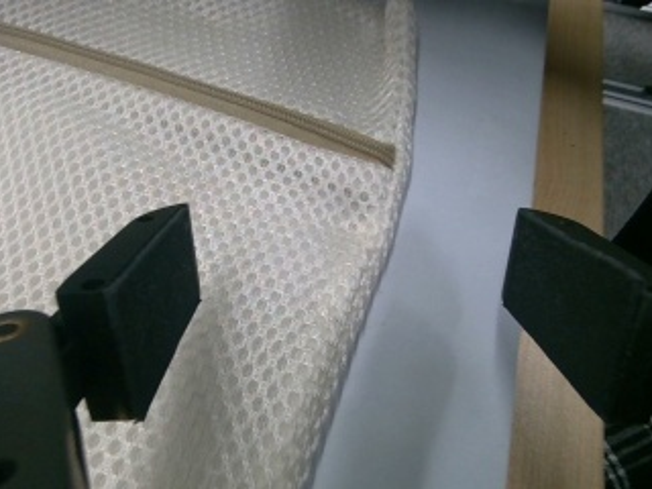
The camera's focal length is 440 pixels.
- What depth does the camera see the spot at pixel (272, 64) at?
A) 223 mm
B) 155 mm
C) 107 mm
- B
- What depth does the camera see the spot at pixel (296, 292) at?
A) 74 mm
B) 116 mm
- B
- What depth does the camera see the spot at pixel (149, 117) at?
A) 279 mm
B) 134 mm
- B
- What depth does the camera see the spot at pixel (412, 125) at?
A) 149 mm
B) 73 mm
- A
